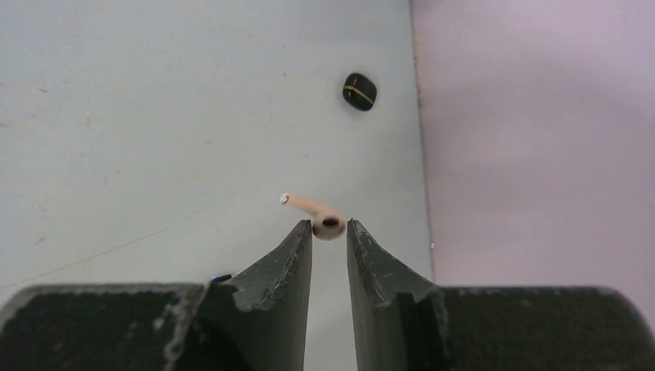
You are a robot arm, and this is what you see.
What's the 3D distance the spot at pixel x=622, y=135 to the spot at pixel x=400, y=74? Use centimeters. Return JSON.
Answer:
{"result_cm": 29.8}
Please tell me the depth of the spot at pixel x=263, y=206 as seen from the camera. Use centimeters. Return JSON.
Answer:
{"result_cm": 41.0}
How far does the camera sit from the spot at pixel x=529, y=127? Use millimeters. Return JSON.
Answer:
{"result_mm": 458}
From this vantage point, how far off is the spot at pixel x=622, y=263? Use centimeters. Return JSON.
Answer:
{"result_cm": 41.5}
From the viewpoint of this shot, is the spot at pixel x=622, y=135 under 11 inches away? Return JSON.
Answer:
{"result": false}
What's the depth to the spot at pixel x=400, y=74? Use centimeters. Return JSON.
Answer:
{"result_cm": 53.4}
